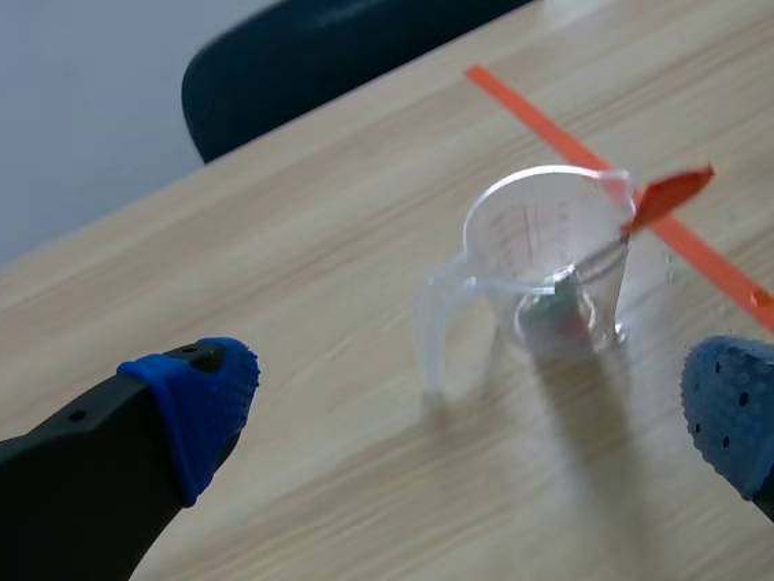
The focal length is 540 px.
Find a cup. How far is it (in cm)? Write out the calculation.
Position in the image: (543, 252)
Endpoints: (504, 178), (543, 356)
Span in pixels = √((543 − 504)² + (356 − 178)²) = 182 px
True span ≈ 10.9 cm
Depth = focal length × true span / span in pixels = 540 × 10.9 / 182 = 32.3 cm
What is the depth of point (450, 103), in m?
0.524
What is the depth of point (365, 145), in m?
0.517
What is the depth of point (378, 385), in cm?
35.9
